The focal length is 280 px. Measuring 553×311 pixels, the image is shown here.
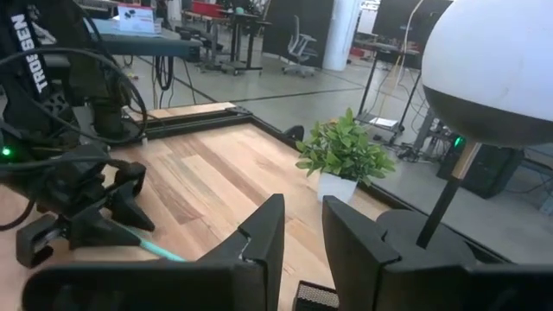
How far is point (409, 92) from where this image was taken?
352.1cm

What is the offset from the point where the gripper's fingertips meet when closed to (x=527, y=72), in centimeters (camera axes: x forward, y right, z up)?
(14.4, 21.7, 9.7)

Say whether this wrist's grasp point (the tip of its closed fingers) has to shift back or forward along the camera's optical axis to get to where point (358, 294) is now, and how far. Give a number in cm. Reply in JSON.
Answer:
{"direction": "back", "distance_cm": 3.8}

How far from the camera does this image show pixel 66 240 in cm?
36.6

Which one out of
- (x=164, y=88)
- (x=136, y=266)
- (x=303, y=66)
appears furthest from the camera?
(x=303, y=66)

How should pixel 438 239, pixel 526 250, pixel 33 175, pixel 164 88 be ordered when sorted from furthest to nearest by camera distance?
pixel 526 250 > pixel 164 88 > pixel 438 239 > pixel 33 175

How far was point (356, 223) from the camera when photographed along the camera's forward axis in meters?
0.079

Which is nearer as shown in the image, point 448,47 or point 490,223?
point 448,47

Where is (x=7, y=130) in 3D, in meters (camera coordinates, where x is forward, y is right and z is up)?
(0.314, -0.306, 0.030)

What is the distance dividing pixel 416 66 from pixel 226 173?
9.743ft

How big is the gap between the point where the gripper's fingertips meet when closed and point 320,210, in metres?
0.420

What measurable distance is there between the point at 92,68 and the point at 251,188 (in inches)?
13.68

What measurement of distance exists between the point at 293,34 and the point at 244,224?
604.6 cm

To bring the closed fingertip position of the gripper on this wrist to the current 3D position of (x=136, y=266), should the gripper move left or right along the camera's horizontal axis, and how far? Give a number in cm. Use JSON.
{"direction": "left", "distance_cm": 2.8}

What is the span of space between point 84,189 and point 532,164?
387.3cm

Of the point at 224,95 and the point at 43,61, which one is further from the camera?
the point at 224,95

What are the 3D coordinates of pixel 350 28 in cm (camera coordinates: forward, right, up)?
(546.5, 142.7, 253.9)

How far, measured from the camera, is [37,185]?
0.342 metres

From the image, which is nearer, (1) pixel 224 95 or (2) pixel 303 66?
(1) pixel 224 95

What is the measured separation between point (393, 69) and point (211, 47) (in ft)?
11.189

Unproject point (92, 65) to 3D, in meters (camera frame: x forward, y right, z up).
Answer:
(0.472, -0.315, 0.157)

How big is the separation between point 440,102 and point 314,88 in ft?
16.159

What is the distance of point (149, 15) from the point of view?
3.563 feet

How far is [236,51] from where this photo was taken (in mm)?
5248

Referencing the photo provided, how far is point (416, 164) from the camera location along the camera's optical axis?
119.38 inches

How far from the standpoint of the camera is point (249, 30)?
522.1cm

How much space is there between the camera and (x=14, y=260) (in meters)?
0.333
